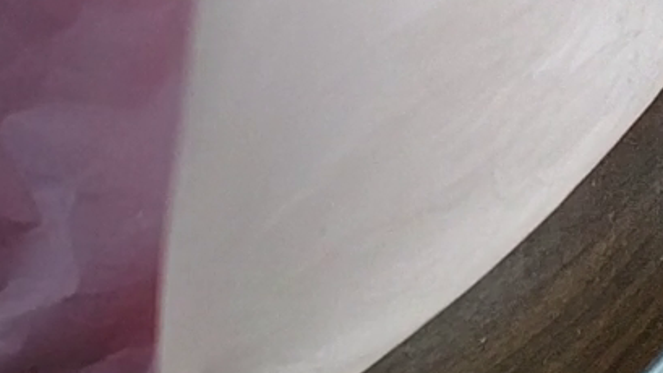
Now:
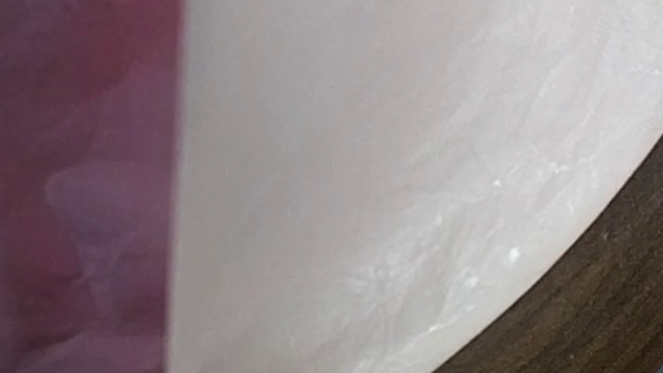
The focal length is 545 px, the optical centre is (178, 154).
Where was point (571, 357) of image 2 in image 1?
[578, 332]
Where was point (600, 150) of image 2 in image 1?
[608, 130]
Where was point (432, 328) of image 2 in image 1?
[456, 283]
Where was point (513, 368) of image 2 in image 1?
[525, 336]
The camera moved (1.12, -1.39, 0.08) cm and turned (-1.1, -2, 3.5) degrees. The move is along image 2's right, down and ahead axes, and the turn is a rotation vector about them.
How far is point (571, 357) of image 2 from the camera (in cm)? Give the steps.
Match in image 1: (578, 332)
Lens distortion: too large to triangulate
Depth ≈ 10.9 cm
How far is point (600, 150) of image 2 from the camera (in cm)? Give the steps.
Match in image 1: (608, 130)
Lens distortion: too large to triangulate
Depth ≈ 10.5 cm
